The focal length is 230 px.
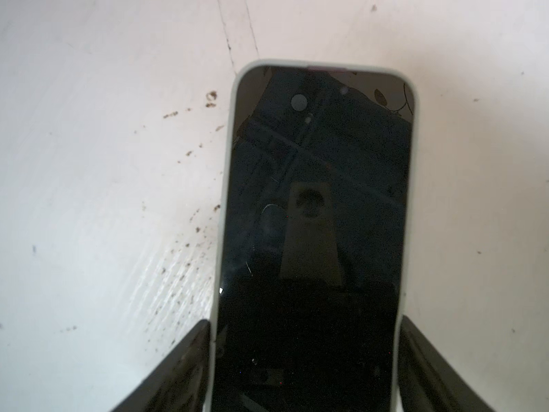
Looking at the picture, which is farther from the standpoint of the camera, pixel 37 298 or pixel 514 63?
pixel 37 298

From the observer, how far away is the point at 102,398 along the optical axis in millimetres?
111

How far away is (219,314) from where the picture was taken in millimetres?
93

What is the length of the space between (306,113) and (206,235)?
64 millimetres

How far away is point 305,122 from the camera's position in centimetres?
8.7

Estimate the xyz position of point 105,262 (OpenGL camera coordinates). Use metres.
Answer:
(-0.072, -0.023, -0.110)

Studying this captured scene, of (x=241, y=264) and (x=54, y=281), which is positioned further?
(x=54, y=281)

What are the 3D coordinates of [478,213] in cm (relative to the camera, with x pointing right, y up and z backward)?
(8.9, -0.3, -9.0)

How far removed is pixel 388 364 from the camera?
0.085 meters

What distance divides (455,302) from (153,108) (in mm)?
154

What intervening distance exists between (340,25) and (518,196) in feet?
0.345

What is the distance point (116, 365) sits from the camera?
0.110 m

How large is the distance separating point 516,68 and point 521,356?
11.8cm

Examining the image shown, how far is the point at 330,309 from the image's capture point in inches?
3.43

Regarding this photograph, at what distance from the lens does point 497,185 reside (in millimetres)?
89

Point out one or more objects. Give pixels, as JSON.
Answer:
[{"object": "phone", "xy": [316, 214]}]

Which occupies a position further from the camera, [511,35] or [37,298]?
[37,298]

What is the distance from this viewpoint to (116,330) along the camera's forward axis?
0.110 meters
